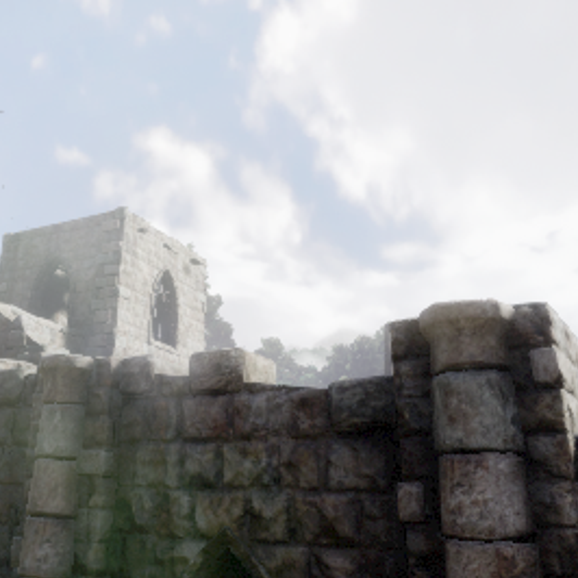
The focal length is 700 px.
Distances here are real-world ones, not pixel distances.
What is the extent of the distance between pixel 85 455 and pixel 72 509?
59cm

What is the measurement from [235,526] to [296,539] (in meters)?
0.67

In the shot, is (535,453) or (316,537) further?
(316,537)

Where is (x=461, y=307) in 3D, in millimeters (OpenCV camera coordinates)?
(1328, 130, 5920)

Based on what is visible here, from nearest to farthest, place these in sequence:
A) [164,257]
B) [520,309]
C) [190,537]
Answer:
[520,309] → [190,537] → [164,257]

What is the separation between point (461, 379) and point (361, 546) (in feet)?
5.83

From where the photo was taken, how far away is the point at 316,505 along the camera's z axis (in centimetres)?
668

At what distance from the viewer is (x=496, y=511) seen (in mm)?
5511

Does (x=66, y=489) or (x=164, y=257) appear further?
(x=164, y=257)

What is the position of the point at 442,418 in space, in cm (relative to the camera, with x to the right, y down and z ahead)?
(116, 101, 590)

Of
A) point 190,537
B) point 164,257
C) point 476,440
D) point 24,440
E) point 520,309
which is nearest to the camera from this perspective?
point 476,440

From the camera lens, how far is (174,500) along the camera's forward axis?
24.2 feet

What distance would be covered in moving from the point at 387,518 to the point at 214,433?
1.97 metres

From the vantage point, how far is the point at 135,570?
7.39m

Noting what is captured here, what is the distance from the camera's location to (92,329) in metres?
23.2

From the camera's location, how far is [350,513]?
21.4 feet

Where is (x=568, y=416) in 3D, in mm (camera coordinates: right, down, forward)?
(2047, 941, 5788)

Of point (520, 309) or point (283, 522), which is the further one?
point (283, 522)

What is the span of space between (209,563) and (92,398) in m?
2.26

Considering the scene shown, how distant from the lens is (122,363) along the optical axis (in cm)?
815

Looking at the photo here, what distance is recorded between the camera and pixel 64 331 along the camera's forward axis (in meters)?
22.2

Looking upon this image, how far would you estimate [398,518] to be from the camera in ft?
19.8

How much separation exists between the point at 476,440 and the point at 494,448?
0.43 ft
